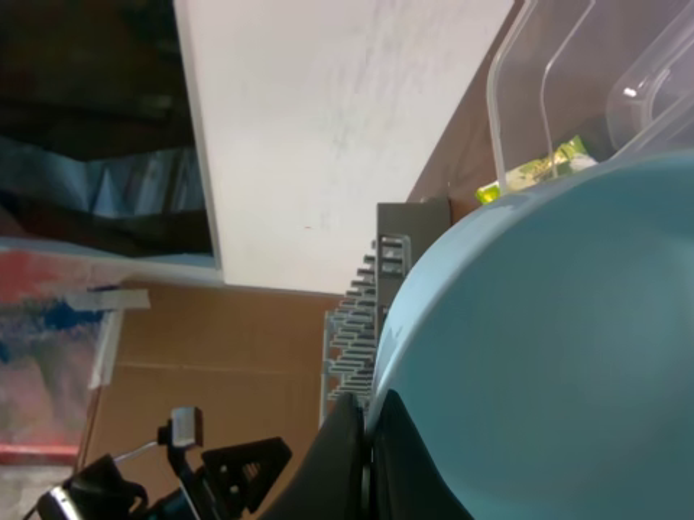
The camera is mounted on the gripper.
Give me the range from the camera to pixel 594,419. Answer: 146 mm
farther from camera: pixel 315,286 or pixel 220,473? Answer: pixel 315,286
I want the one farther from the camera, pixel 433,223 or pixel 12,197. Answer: pixel 12,197
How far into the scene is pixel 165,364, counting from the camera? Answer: 1141 mm
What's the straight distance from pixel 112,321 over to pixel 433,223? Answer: 907 mm
